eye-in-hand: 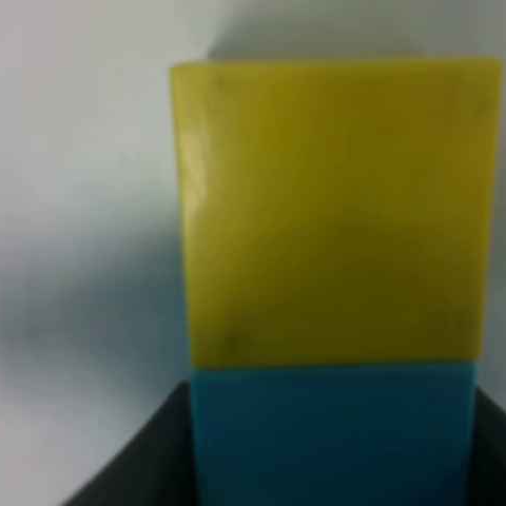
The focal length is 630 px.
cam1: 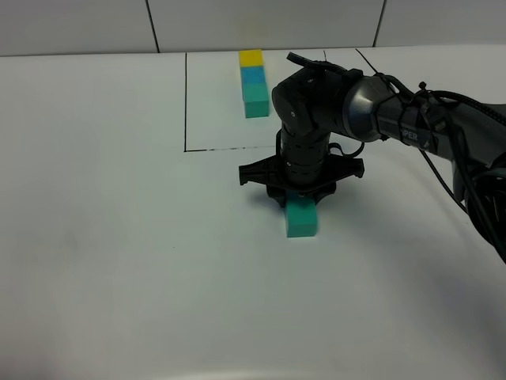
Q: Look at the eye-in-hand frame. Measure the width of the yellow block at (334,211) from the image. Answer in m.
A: 0.04
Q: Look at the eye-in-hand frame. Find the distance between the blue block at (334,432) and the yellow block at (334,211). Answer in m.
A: 0.03
